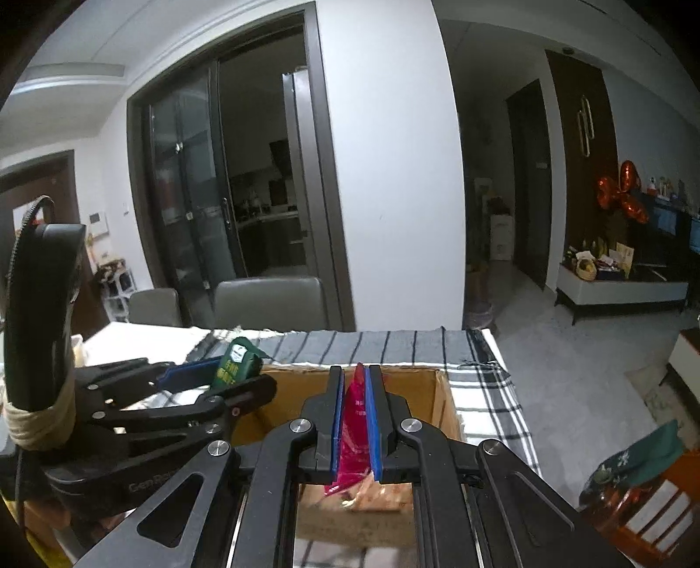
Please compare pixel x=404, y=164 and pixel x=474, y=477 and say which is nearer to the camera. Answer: pixel x=474, y=477
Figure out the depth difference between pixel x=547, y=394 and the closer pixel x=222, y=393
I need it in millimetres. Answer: 999
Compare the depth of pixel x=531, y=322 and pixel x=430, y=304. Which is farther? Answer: pixel x=531, y=322
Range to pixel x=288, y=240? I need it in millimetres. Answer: 3369
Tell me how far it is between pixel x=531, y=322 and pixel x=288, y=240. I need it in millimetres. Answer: 2902
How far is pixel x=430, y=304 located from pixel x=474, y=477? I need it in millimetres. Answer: 1377
